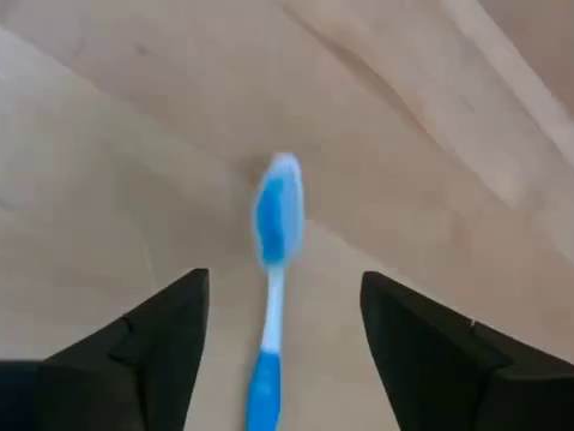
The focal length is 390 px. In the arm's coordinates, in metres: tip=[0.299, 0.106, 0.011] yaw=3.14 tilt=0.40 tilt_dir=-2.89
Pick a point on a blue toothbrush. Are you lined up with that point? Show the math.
Blue toothbrush: at (273, 285)
Where the gripper would land: (256, 264)
Offset right in the picture ≈ 0.006 m
Offset up in the picture ≈ -0.009 m
Picture right, in the arm's axes = (cos(yaw), sin(yaw)) = (cos(3.14), sin(3.14)) = (-1.000, 0.002)
Picture up, in the arm's axes = (-sin(yaw), cos(yaw)) = (-0.002, -1.000)
Move = offset right * picture right + offset up * picture up = 0.006 * (-1.000, 0.002) + (-0.009) * (-0.002, -1.000) = (-0.006, 0.009) m
New position = tip + move = (0.299, 0.106) + (-0.006, 0.009) = (0.293, 0.115) m
Distance to move = sqrt((-0.006)^2 + 0.009^2) = 0.011 m
Lined up (within 0.02 m)? 0.011 < 0.02, so yes
